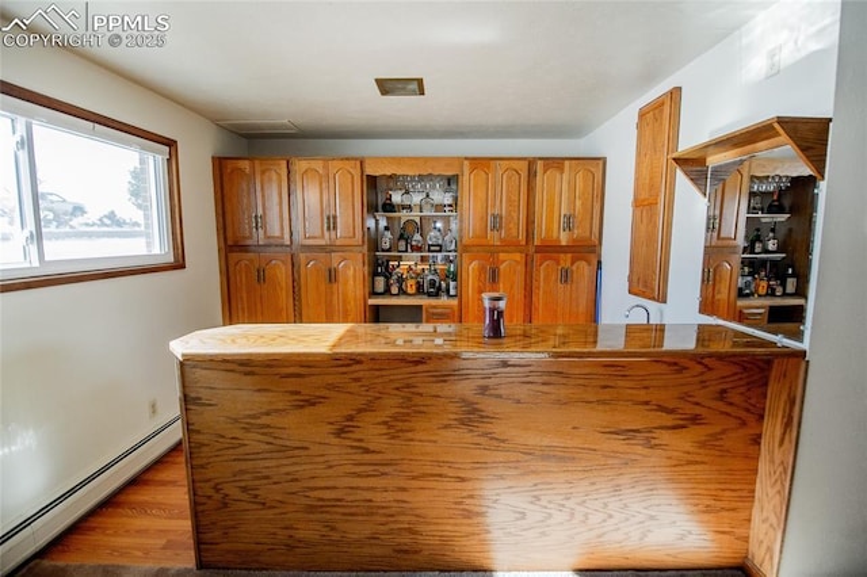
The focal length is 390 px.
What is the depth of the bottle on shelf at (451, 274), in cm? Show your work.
Endpoints: (452, 257), (451, 297)
Actual size ~ 39.4 cm
Apparent size = sqrt((452 - 451)**2 + (297 - 257)**2) = 40 px
Depth = focal length * actual size / apparent size = 390 * 39.4 / 40 = 384.1 cm
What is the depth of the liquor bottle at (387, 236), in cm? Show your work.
Endpoints: (387, 225), (386, 251)
Actual size ~ 26.9 cm
Apparent size = sqrt((387 - 386)**2 + (251 - 225)**2) = 26 px
Depth = focal length * actual size / apparent size = 390 * 26.9 / 26 = 403.5 cm
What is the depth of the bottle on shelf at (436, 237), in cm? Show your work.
Endpoints: (434, 221), (434, 252)
Actual size ~ 30.6 cm
Apparent size = 252 - 221 = 31 px
Depth = focal length * actual size / apparent size = 390 * 30.6 / 31 = 385.0 cm
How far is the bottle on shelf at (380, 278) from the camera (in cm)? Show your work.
Endpoints: (381, 259), (379, 294)
Actual size ~ 34.5 cm
Apparent size = sqrt((381 - 379)**2 + (294 - 259)**2) = 35 px
Depth = focal length * actual size / apparent size = 390 * 34.5 / 35 = 384.4 cm
